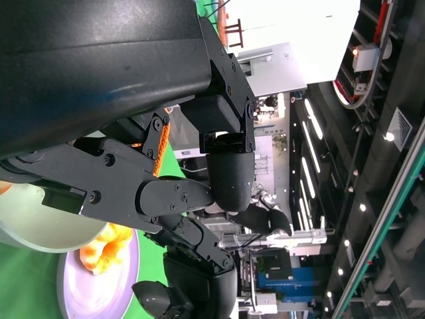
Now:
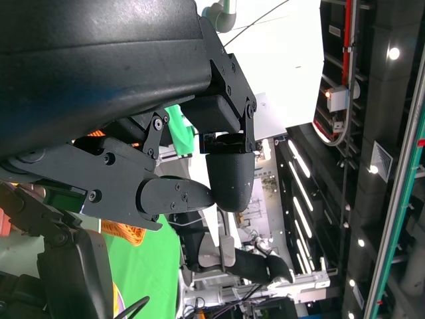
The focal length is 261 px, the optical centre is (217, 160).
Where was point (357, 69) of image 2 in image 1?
[393, 25]
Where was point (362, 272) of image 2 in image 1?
[358, 234]
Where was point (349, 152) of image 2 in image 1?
[367, 117]
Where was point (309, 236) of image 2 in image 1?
[312, 197]
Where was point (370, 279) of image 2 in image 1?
[365, 241]
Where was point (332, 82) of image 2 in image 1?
[362, 38]
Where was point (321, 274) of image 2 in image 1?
[319, 232]
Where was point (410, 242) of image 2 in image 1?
[411, 211]
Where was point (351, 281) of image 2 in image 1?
[346, 241]
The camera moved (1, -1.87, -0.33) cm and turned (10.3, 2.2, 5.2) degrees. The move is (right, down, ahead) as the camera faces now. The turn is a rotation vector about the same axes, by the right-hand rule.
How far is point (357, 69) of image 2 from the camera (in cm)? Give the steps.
Same point in image 1: (393, 25)
Lens distortion: small
Corrected for the turn = (393, 25) rotated by (-10.3, -2.2, -5.2) degrees = (357, 69)
Shift in x = 357 - 357 = 0 px, too small to triangulate
Estimated depth ≈ 419.0 cm
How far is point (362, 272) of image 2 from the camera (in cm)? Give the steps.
Same point in image 1: (358, 234)
Lens distortion: small
Corrected for the turn = (358, 234) rotated by (-10.3, -2.2, -5.2) degrees = (363, 272)
Shift in x = 363 - 362 = 1 px, too small to triangulate
Estimated depth ≈ 534.8 cm
